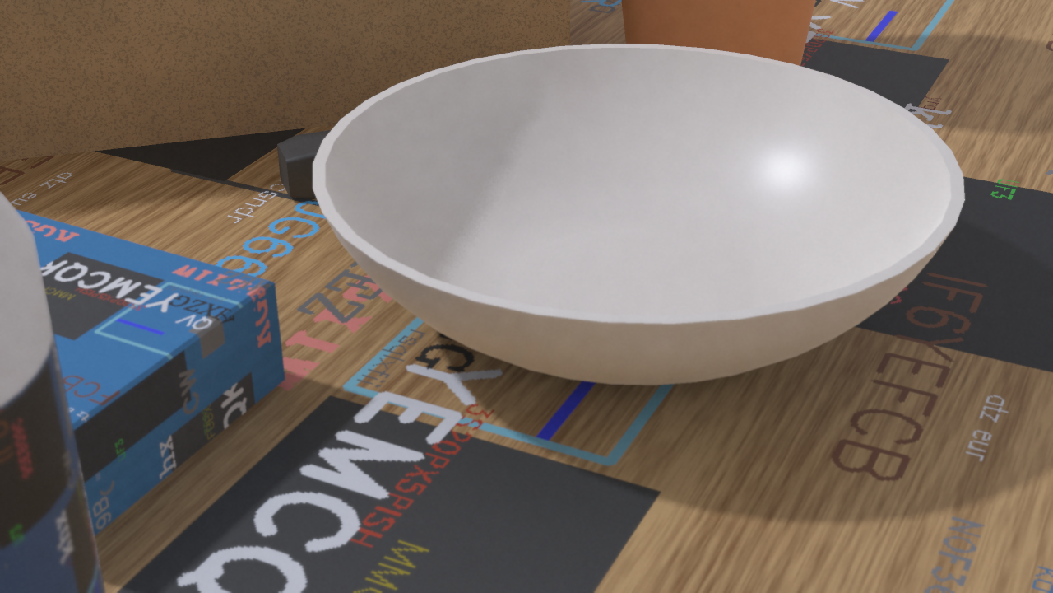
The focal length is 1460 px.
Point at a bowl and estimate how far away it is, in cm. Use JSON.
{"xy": [637, 207], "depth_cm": 40.1}
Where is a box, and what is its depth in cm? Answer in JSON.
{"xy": [150, 355], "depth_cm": 29.6}
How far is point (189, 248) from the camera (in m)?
0.393
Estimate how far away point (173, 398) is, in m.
0.300
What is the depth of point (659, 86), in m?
0.411
